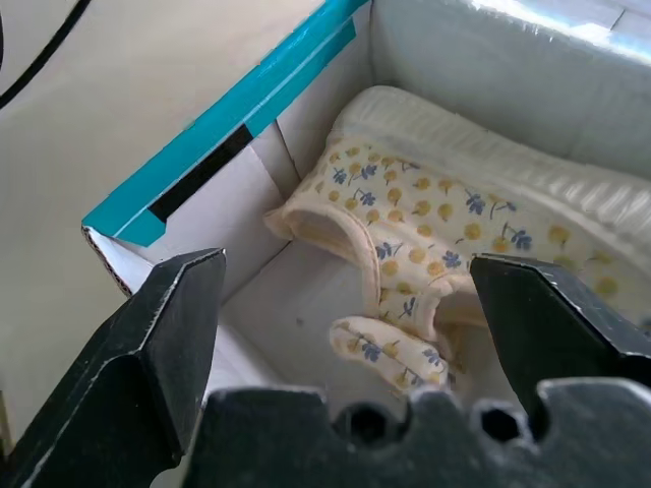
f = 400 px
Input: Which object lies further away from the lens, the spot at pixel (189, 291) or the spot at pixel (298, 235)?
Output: The more distant is the spot at pixel (298, 235).
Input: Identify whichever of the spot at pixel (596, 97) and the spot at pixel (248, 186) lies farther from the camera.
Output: That's the spot at pixel (248, 186).
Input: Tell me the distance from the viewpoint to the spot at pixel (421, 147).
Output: I'd estimate 6.4 inches.
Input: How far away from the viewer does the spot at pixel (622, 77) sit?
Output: That's 4.7 inches.
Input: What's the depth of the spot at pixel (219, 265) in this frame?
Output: It's about 4.0 inches away.
